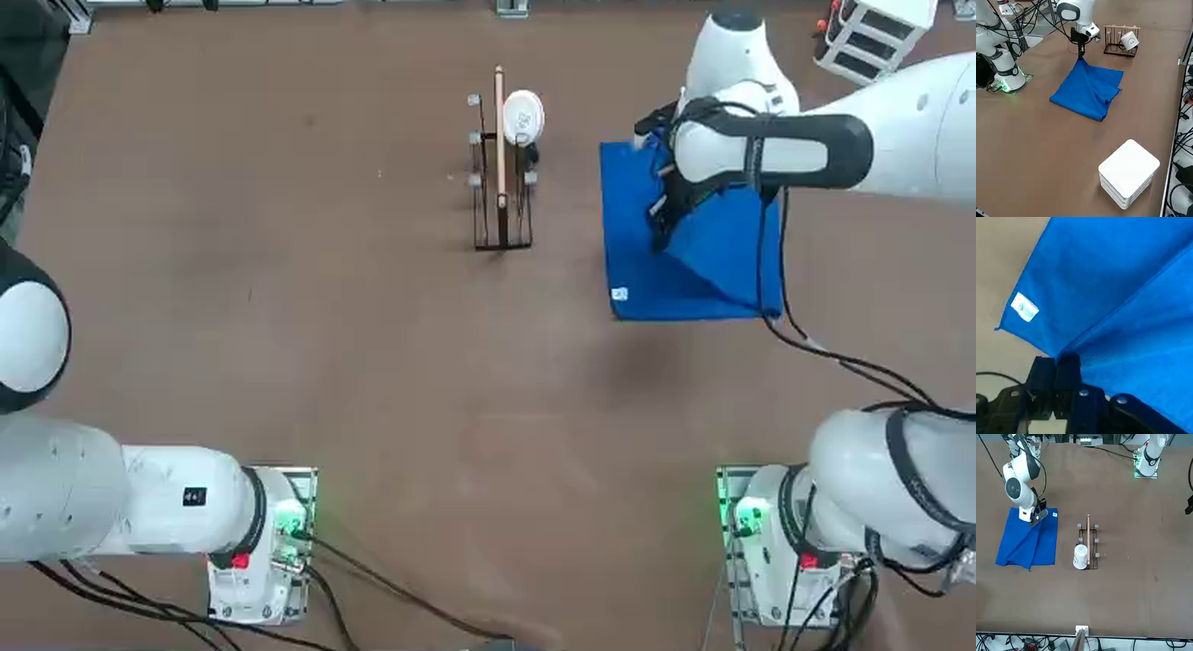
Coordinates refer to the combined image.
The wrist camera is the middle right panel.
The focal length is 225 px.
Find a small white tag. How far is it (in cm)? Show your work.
Position in the image: (1024, 308)
Endpoints: (1014, 299), (1033, 316)
Size in pixels = √((1033 − 1014)² + (316 − 299)²) = 25 px
Real size ≈ 3.3 cm
Depth = focal length × real size ÷ size in pixels = 225 × 3.3 ÷ 25 = 29.7 cm
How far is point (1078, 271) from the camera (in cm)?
25.6
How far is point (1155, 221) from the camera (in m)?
0.226
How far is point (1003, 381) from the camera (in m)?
0.329
